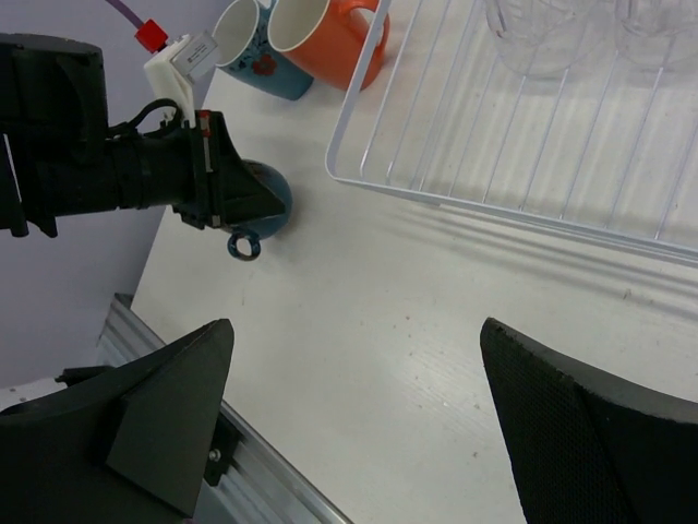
Moving the orange mug at x=321, y=35 over to the dish rack at x=582, y=152 requires a horizontal shift in the frame to the right.
The vertical direction in the picture that takes the dish rack at x=582, y=152 to the dark blue mug at x=251, y=60 is up.
Horizontal side of the fingertips where the dark blue mug at x=251, y=60 appears: left
Sliding the dish rack at x=582, y=152 over to the orange mug at x=321, y=35 would move it in the image in this vertical direction: up.
